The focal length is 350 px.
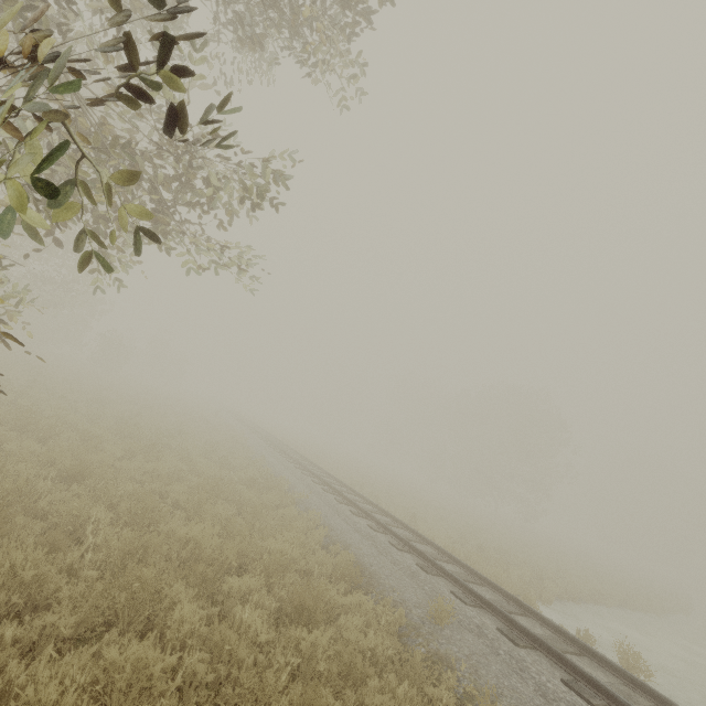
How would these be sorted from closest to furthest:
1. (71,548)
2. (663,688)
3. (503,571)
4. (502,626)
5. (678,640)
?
(71,548), (502,626), (663,688), (503,571), (678,640)

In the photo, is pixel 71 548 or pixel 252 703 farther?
pixel 71 548

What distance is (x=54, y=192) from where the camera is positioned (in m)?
1.37

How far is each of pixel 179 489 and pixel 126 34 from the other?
875 centimetres

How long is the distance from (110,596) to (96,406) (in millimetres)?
13536

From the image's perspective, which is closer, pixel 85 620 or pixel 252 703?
pixel 252 703

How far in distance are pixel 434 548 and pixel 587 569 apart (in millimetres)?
17976

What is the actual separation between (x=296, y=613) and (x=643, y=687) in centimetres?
628

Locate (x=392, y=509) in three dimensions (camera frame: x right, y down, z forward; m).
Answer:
(2.01, 8.01, 18.12)

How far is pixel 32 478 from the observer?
6230 mm

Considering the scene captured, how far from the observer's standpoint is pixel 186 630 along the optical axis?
392cm

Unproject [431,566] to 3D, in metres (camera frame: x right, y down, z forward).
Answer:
(1.97, 5.34, 8.83)

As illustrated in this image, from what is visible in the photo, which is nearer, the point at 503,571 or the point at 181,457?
the point at 181,457

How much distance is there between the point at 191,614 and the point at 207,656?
1.56 feet

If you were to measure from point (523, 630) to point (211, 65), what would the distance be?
12.3 metres

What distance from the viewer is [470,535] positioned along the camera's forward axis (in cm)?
1812

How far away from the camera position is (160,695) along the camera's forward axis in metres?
3.26

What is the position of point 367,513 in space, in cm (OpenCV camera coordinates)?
(50, 535, 1177)

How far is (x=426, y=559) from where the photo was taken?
9086 millimetres

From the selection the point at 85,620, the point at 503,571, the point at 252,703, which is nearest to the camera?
the point at 252,703

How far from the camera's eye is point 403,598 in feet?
22.7

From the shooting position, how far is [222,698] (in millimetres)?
3672
